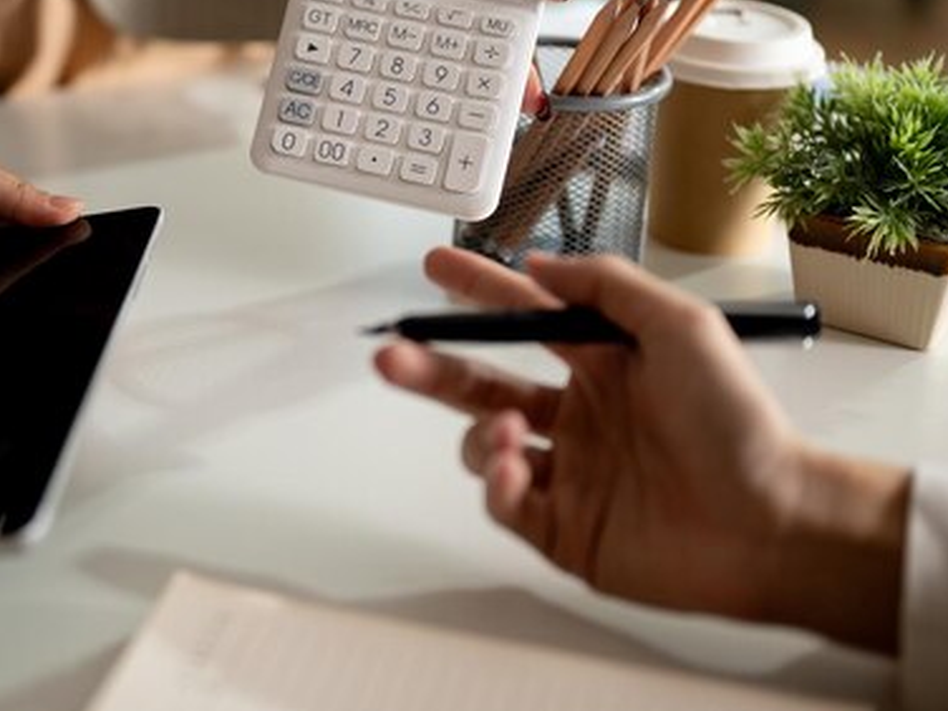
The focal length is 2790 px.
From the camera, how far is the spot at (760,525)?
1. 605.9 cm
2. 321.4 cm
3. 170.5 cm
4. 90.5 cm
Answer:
4.
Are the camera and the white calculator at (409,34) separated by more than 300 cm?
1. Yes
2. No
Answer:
2.
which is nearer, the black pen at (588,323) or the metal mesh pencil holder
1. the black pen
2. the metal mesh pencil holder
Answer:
1.
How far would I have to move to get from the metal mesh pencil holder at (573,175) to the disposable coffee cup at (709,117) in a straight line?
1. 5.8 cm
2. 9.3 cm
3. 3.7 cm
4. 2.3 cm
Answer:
2.
